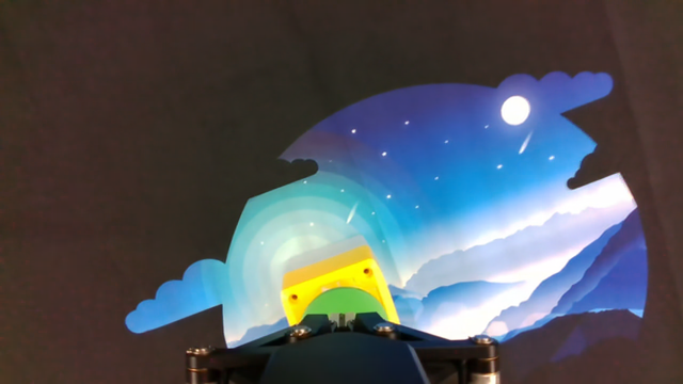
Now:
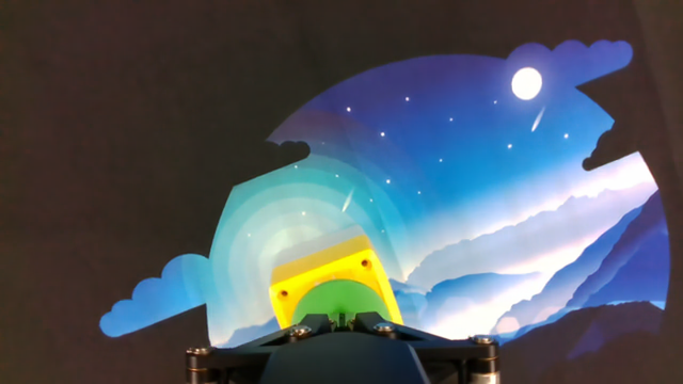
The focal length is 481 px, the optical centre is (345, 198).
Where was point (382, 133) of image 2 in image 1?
[384, 153]
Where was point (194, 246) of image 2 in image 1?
[213, 252]
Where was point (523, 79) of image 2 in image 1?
[512, 106]
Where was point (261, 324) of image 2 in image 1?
[272, 324]
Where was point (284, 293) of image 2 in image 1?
[294, 297]
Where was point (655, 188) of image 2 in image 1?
[634, 206]
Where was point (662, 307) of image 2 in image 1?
[640, 315]
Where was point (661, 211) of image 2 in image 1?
[639, 228]
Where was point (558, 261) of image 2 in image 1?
[544, 271]
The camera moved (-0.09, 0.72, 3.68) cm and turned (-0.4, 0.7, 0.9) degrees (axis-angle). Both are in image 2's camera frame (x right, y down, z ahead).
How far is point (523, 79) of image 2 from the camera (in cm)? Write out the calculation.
In image 1: (512, 106)
Lens distortion: small
With the camera's turn undone = (512, 106) rotated by (0.4, -0.7, -0.9) degrees = (504, 100)
Shift in y = 100 - 79 = 21 px
Pixels from centre = 100 - 198 = -98 px
Depth = (focal length * move down - pixels from centre * move ahead) / shift = (481 * 0.72 - (-98) * 3.68) / 21 = (346.32 - (-360.64)) / 21 = 706.96 / 21 = 33.7 cm
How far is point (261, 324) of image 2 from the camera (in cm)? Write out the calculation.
In image 1: (272, 324)
Lens distortion: small
With the camera's turn undone = (272, 324) rotated by (0.4, -0.7, -0.9) degrees = (268, 322)
Shift in x = 268 - 261 = 7 px, too small to triangulate
Depth by eye ≈ 36.4 cm
